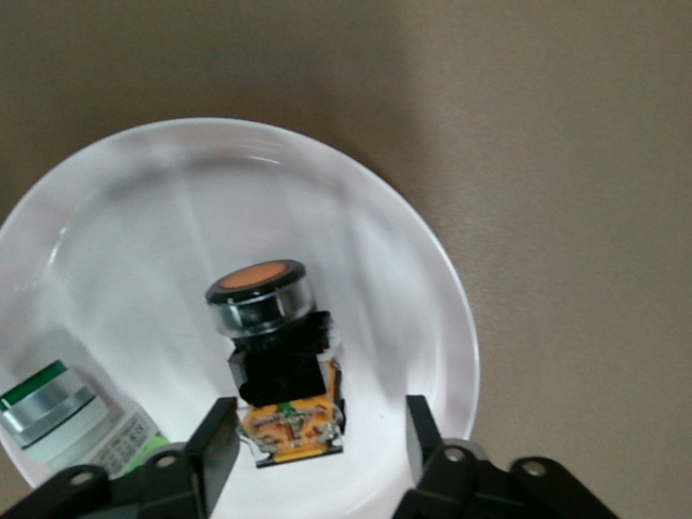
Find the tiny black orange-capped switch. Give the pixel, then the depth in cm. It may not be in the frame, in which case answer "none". (273, 353), 13.9 cm
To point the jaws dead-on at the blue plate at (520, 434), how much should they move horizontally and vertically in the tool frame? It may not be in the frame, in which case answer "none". none
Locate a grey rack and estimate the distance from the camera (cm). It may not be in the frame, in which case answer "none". none
